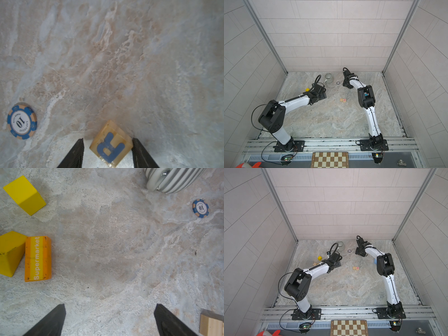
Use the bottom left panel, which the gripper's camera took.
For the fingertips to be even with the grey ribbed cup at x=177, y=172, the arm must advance twelve centimetres.
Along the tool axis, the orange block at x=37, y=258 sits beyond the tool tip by six centimetres.
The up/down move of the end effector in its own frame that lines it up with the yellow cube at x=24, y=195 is nine centimetres up.
